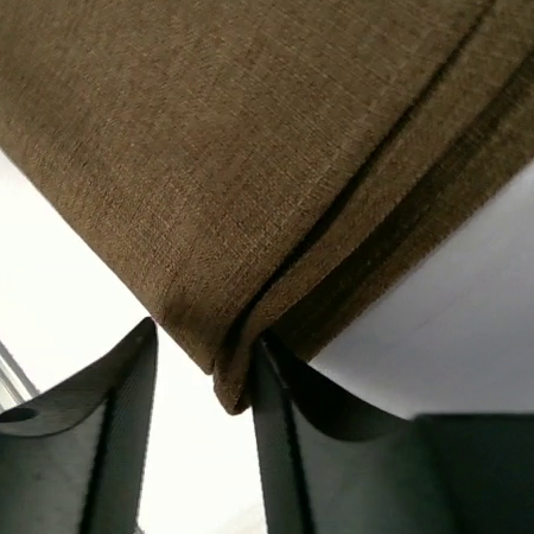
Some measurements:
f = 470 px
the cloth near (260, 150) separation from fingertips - 6 cm
